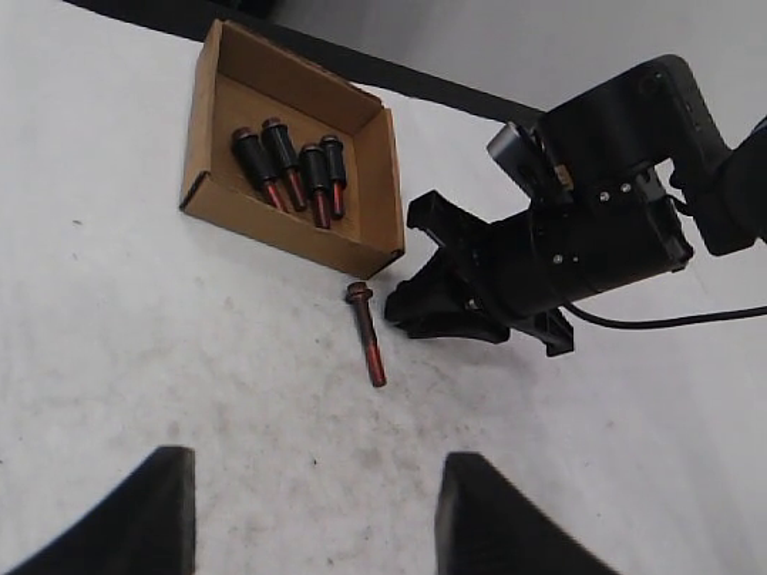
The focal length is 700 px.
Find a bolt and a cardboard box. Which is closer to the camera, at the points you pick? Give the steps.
Bolt: at (357, 292), depth ≈ 47.9 cm
Cardboard box: at (249, 81), depth ≈ 54.5 cm
Comparison: 47.9 < 54.5
Closer to the camera: bolt
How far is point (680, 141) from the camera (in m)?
0.35
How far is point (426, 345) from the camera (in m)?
0.51
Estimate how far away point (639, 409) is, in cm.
61.7
